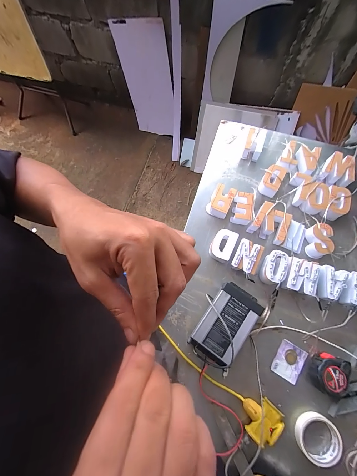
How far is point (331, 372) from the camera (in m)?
0.494
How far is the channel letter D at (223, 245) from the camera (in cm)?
59.6
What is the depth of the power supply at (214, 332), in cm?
54.5
